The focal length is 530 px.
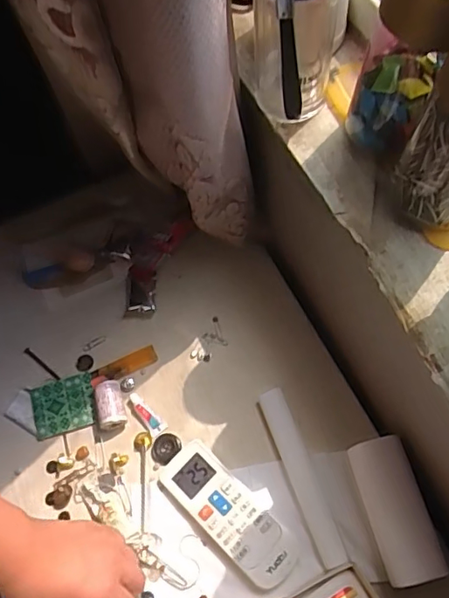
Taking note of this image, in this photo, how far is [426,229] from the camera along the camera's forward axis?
0.413m

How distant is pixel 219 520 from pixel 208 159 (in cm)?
33.5

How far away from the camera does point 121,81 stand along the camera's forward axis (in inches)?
16.69

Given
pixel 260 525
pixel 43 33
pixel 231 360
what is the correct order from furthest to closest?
1. pixel 231 360
2. pixel 260 525
3. pixel 43 33

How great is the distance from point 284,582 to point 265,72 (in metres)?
0.470

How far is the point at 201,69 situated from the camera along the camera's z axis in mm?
363

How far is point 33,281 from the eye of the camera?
65.5 centimetres

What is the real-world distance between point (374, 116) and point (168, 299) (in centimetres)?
31.3

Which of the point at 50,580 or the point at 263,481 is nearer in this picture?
the point at 50,580

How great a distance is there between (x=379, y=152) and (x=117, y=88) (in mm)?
222

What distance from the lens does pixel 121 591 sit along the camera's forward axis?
0.441 meters

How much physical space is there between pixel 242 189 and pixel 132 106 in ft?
0.436

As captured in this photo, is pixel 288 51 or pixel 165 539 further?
pixel 165 539

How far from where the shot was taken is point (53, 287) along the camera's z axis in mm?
649

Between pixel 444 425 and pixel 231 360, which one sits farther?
pixel 231 360

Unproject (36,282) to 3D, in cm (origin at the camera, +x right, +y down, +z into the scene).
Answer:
(-22.7, -2.0, 65.3)

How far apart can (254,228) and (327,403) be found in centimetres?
22.3

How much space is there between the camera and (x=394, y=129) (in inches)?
16.70

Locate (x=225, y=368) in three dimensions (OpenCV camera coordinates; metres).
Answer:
(0.002, 0.077, 0.588)

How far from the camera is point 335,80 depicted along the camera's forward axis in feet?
1.590

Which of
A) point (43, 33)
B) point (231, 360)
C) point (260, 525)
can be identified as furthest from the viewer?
point (231, 360)

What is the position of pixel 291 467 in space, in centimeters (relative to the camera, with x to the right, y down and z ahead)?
(6.8, 17.1, 53.6)

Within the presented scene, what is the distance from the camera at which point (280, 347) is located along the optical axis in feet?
1.940
